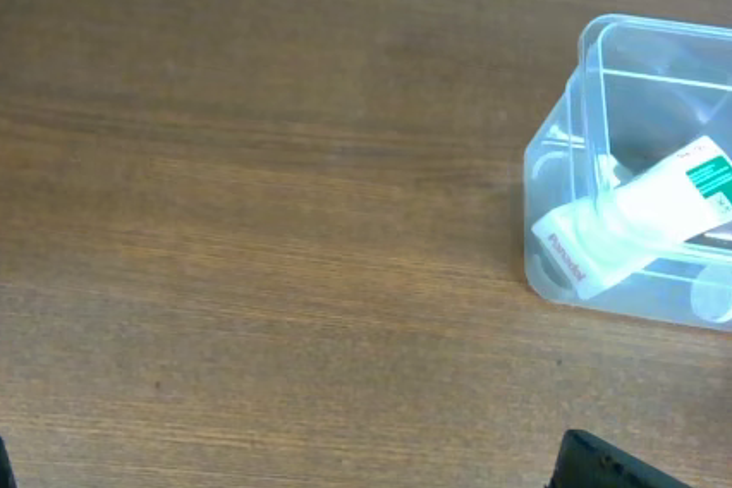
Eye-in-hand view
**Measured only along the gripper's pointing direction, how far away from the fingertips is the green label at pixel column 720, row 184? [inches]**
about 8 in

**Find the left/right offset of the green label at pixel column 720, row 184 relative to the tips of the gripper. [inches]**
right by 9 in

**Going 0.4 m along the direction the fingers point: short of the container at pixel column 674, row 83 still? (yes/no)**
no

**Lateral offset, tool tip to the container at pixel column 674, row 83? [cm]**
right by 21 cm

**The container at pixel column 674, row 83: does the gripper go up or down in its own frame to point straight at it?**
up

